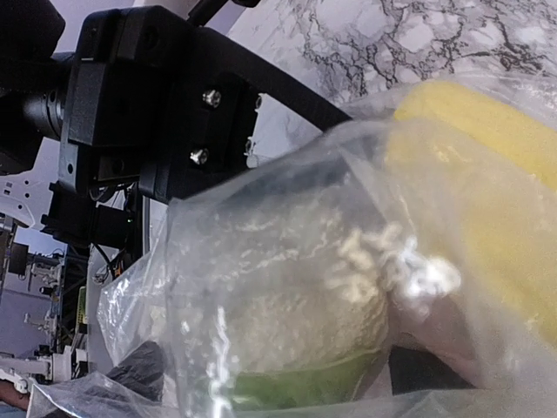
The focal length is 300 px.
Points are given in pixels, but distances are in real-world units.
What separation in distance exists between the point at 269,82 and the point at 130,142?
5.1cm

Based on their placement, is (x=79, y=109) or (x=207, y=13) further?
(x=207, y=13)

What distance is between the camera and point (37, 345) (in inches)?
82.97

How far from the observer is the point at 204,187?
105 millimetres

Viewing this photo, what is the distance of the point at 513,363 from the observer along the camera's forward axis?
0.069 metres

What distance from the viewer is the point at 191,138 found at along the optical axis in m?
0.101

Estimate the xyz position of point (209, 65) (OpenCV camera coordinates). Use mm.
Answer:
(-21, -49, 94)

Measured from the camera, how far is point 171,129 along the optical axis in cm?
10.1

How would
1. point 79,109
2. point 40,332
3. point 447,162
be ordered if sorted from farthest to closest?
point 40,332
point 447,162
point 79,109

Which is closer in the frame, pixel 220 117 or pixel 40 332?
pixel 220 117

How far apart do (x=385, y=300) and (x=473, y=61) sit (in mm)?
120

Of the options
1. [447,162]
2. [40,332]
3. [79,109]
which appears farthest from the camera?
[40,332]

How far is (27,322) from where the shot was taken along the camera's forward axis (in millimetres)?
2198

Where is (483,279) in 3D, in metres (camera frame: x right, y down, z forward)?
(0.073, 0.025, 0.084)

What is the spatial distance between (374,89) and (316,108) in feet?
0.269

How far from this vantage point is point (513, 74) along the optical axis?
9.5 cm

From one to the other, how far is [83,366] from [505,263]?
89.5cm

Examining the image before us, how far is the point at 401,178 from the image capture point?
106 mm

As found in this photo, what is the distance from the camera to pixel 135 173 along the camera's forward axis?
0.107 m

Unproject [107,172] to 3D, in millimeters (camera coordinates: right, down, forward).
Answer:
(-58, -12, 95)

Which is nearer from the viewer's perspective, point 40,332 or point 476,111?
point 476,111

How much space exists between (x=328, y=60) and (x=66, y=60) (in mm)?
168
